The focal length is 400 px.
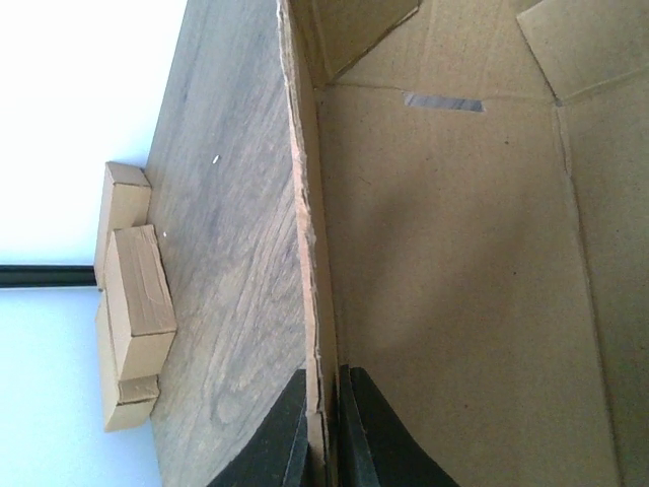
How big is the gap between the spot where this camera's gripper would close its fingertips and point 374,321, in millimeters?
24

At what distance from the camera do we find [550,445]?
117 millimetres

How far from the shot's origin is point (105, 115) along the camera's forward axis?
1.878 feet

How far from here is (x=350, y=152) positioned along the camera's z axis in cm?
11.8

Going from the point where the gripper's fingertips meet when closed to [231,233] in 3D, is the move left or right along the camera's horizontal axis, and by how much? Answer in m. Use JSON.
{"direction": "left", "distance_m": 0.089}

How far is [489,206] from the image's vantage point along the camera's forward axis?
12.4 centimetres

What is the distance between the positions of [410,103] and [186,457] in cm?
45.8

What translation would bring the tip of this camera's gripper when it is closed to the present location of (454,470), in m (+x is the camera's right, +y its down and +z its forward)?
(0.035, 0.028, 0.016)

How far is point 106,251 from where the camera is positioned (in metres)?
0.592

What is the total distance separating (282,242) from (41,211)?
0.550 meters

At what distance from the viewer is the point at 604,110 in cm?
12.3

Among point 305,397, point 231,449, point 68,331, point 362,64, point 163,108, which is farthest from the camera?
point 68,331

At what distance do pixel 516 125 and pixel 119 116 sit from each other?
604 mm

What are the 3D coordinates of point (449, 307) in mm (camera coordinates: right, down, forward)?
(36, 18, 117)

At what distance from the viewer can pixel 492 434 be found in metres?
0.114

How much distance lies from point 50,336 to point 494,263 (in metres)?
0.733

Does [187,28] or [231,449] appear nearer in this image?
[231,449]

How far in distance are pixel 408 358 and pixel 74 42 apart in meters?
0.592

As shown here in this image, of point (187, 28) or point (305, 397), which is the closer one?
point (305, 397)

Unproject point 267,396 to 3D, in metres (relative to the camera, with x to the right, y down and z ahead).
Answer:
(-0.047, 0.113, 0.300)

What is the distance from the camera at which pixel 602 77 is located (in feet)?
0.401

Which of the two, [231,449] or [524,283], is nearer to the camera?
[524,283]

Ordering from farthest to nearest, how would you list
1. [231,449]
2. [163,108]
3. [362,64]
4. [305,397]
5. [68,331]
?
[68,331] → [163,108] → [231,449] → [362,64] → [305,397]

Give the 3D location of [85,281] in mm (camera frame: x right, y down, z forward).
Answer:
(-454, 65, 735)

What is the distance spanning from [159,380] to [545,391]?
513 mm

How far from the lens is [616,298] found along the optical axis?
12.2 centimetres

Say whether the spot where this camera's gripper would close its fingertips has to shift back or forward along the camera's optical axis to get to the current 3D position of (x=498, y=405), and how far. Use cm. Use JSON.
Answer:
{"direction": "forward", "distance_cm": 2.0}
